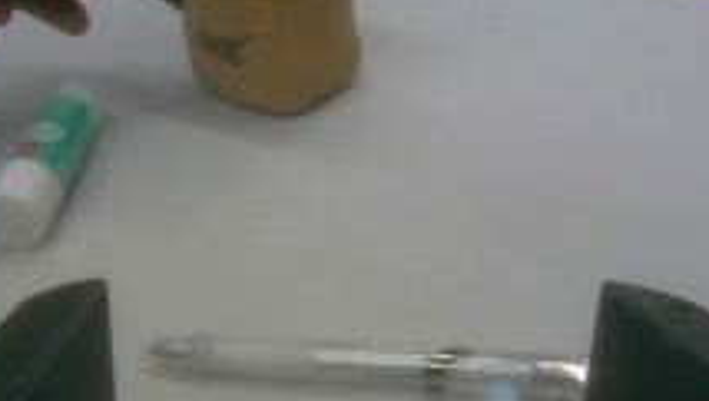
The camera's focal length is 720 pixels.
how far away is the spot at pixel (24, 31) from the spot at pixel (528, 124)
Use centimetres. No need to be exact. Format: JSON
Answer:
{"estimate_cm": 33}
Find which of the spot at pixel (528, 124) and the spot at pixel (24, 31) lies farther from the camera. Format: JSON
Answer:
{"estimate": "spot at pixel (24, 31)"}
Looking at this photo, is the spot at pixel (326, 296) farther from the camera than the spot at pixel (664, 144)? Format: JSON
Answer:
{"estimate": false}
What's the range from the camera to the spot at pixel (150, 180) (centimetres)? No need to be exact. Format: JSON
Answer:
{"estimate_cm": 30}
